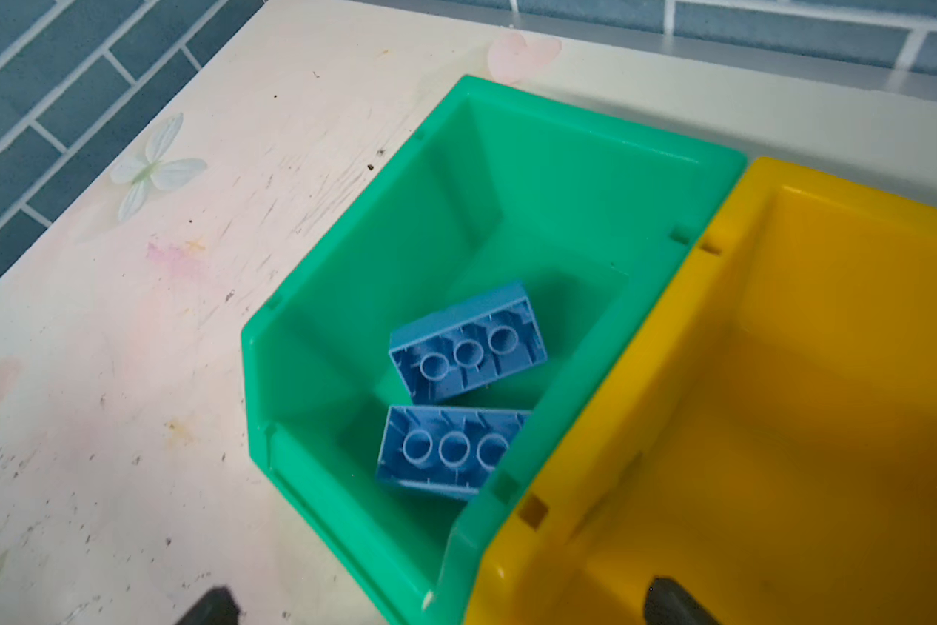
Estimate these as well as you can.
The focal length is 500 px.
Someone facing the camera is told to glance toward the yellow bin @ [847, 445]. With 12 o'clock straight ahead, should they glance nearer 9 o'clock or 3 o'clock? 9 o'clock
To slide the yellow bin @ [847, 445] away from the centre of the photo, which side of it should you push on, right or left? left
